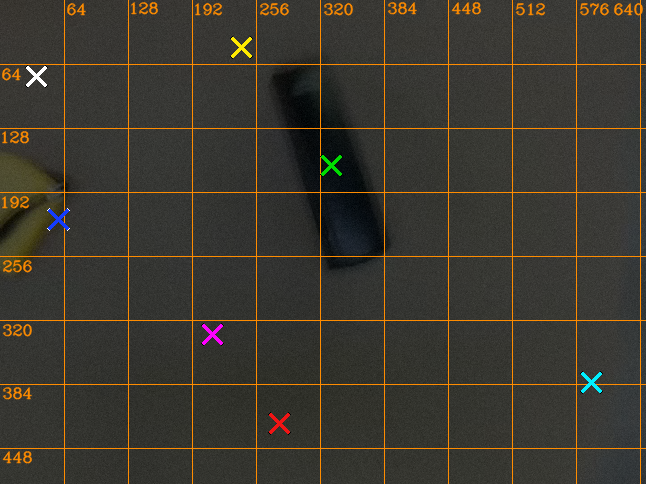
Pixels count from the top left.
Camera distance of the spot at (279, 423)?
Roughly 38.7cm.
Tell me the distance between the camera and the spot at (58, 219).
36.4cm from the camera.
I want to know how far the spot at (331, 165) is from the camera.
That's 33.4cm.
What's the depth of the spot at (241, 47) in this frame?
Its depth is about 37.2cm.
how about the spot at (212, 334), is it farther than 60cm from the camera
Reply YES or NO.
NO
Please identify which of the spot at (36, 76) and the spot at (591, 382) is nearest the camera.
That's the spot at (36, 76).
